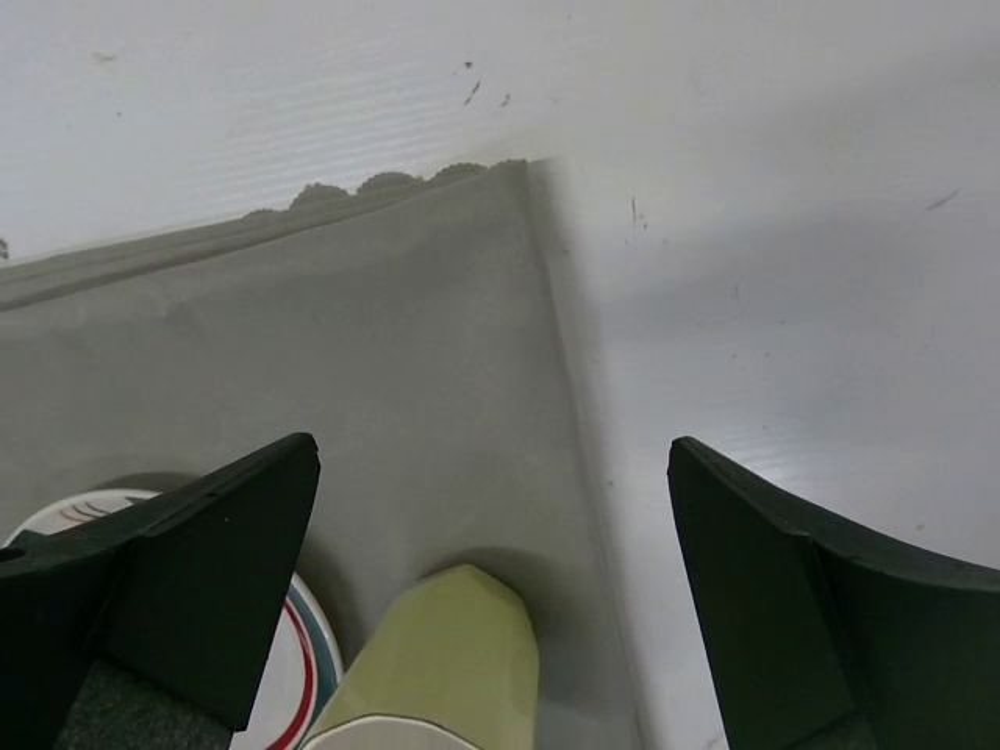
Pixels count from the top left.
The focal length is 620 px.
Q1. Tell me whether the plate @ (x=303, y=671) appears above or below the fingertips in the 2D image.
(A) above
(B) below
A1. B

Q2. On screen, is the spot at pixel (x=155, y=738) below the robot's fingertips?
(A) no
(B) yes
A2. B

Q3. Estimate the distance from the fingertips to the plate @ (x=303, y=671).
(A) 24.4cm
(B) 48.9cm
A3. A

